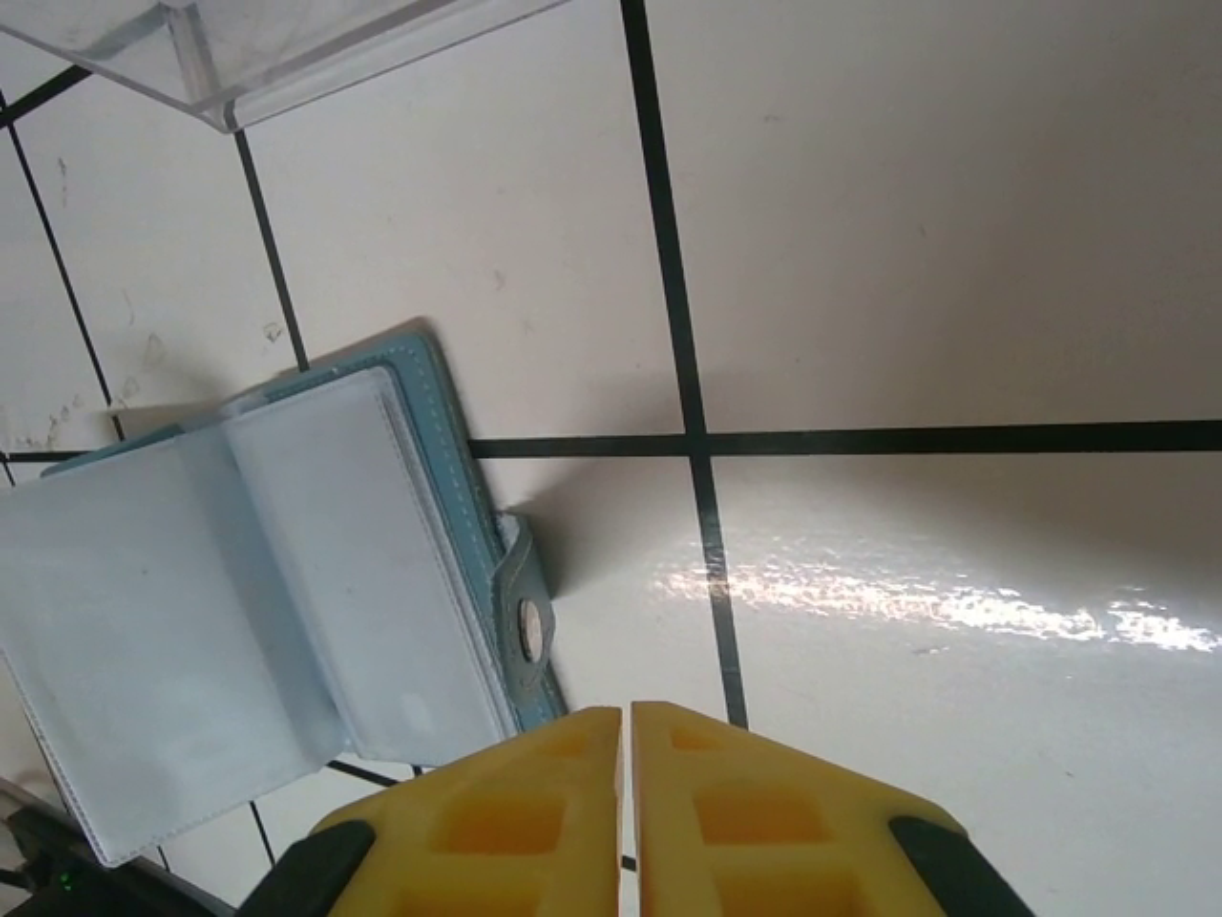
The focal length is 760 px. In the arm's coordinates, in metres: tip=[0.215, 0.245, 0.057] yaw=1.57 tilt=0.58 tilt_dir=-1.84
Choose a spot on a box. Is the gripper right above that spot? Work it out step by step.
Box: pixel (247, 48)
Spot straight below the gripper: (768, 591)
Gap right in the image: about -0.112 m
Gap up in the image: about 0.097 m
Image right, in the arm's axes = (cos(yaw), sin(yaw)) = (cos(1.57), sin(1.57)) = (0.001, 1.000)
Image up, in the arm's axes = (-sin(yaw), cos(yaw)) = (-1.000, 0.001)
Move = gap right * image right + gap up * image up = -0.112 * (0.001, 1.000) + 0.097 * (-1.000, 0.001) = (-0.097, -0.112) m
Goal = tip + move = (0.215, 0.245) + (-0.097, -0.112) = (0.118, 0.133) m
Length of the move = sqrt((-0.097)^2 + (-0.112)^2) = 0.148 m
Lined up (within 0.02 m)? 0.148 >= 0.02, so no
